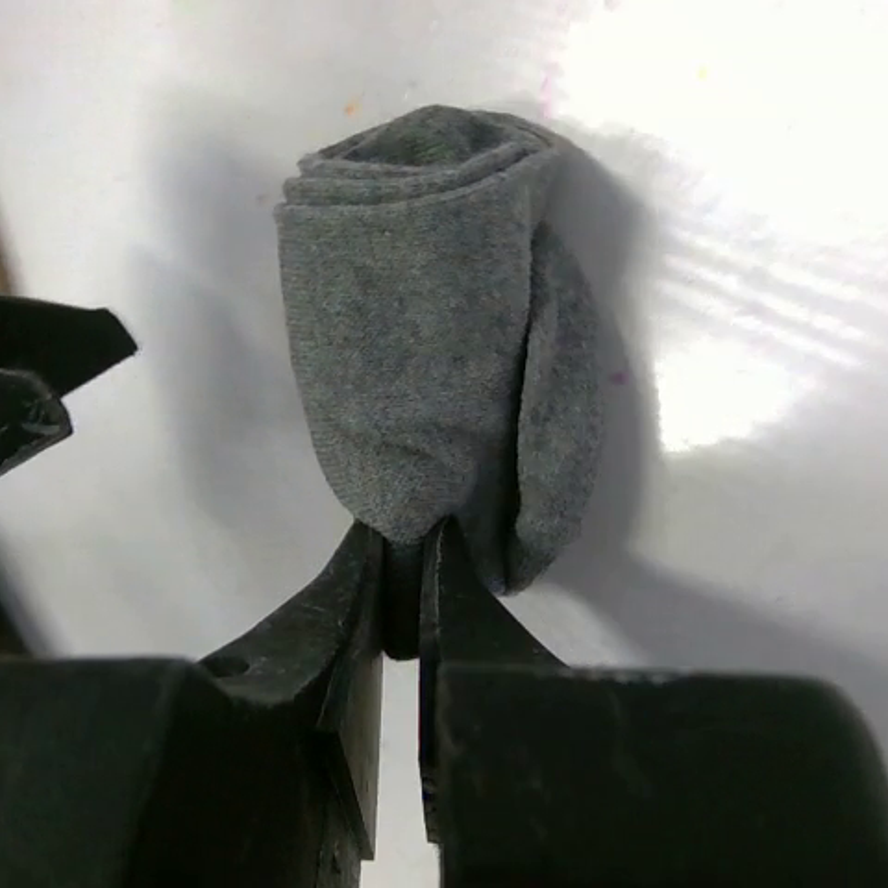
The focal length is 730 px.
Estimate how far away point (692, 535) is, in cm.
13.4
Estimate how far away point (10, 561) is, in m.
0.43
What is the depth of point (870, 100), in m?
0.10
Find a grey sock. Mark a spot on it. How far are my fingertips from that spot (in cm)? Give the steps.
Where the fingertips would meet: pixel (410, 530), depth ≈ 14.9 cm
Grey sock: pixel (441, 309), depth ≈ 12.5 cm
Ahead = object depth - fingertip depth = 12.5 - 14.9 = -2.4 cm
Right of the fingertips ≈ 0.6 cm
Down from the fingertips ≈ -4.1 cm
Total distance = √(ahead² + right² + down²) = √((-2.4)² + 0.6² + (-4.1)²) = 4.8 cm
